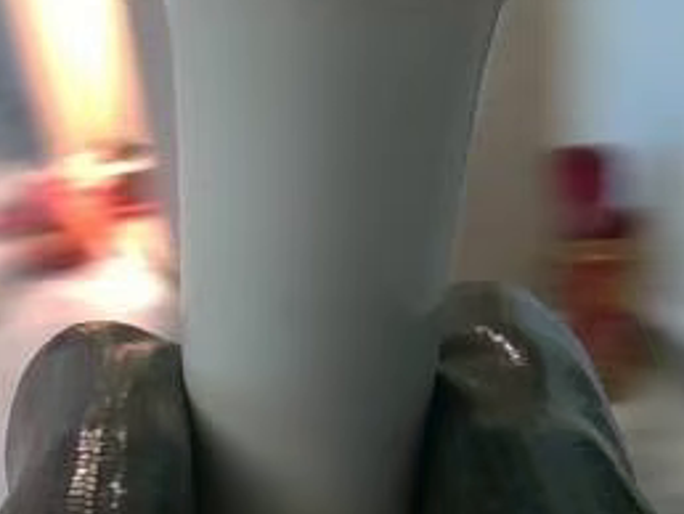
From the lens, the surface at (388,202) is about 2.8 in away.
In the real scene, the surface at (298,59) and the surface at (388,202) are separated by 0.5 in, point to point.
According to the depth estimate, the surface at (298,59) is 2.6 in from the camera.
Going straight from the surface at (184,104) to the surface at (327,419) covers 1.0 in.
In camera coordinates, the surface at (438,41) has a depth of 2.7 in.
